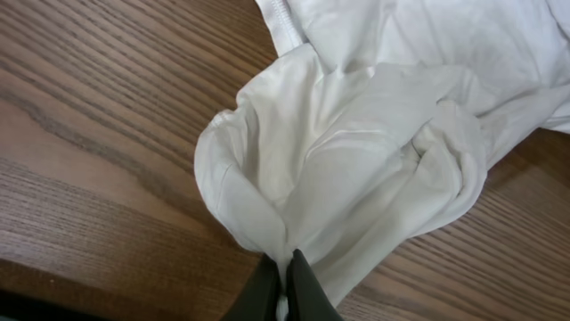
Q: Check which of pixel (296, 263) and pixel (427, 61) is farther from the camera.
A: pixel (427, 61)
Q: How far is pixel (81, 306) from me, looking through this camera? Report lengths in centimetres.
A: about 20.8 cm
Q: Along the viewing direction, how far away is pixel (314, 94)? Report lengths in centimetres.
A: about 23.6 cm
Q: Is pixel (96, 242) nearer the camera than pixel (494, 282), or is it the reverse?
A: pixel (96, 242)
